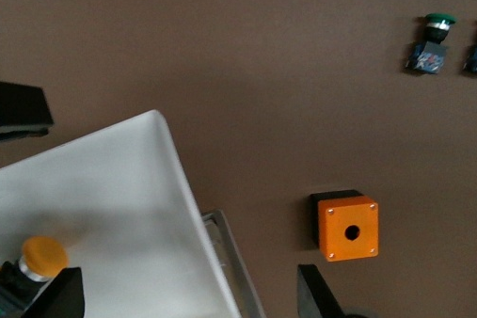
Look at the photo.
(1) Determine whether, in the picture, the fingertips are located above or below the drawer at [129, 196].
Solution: Below.
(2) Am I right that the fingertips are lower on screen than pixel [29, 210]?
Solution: Yes.
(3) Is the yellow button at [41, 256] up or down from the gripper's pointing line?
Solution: Down.
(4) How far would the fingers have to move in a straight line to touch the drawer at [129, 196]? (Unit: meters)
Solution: 0.152 m.
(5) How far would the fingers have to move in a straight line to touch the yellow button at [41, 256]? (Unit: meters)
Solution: 0.174 m.
